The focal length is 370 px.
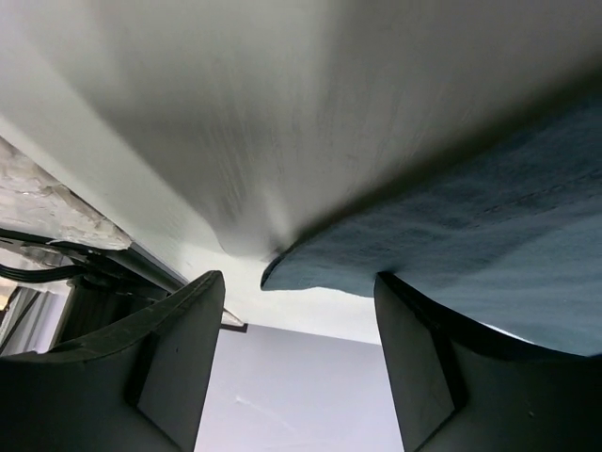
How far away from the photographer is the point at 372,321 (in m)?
0.295

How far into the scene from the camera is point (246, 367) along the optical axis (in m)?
0.526

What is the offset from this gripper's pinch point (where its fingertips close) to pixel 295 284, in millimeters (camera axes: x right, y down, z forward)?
(-1, 7, 21)

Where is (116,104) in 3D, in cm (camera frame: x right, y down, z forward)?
(-3.3, -2.2, 6.7)

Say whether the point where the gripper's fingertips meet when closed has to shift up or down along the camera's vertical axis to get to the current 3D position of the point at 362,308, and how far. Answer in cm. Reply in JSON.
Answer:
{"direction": "down", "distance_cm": 3.4}

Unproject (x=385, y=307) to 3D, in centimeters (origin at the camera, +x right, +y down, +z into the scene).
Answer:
(3.0, 2.9, 12.8)

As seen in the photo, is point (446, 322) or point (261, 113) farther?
point (446, 322)

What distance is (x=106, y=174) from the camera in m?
0.099

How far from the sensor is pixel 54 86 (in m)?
0.065

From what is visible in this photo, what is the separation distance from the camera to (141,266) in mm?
194

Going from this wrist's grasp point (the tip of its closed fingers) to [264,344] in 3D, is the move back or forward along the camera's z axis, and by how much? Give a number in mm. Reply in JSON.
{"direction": "forward", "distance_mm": 386}

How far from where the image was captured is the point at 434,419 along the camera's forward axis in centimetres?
8.1

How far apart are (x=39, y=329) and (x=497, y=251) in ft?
1.938

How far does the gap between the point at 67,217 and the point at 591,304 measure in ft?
0.615

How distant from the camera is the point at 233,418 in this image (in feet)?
1.655

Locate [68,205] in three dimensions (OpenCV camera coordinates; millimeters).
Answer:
(-75, -6, 121)

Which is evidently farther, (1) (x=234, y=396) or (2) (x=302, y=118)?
(1) (x=234, y=396)

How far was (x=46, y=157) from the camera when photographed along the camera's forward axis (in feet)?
0.311

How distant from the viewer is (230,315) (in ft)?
1.390

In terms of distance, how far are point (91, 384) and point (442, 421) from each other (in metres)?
0.067

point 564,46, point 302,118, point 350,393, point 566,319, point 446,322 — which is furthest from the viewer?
point 350,393

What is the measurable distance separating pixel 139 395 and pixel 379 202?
65mm

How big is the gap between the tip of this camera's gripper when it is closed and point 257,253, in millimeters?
19

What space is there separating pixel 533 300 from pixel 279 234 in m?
0.098

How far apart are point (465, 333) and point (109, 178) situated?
0.321ft

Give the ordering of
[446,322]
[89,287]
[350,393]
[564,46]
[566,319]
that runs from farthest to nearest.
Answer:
[350,393] → [89,287] → [566,319] → [446,322] → [564,46]
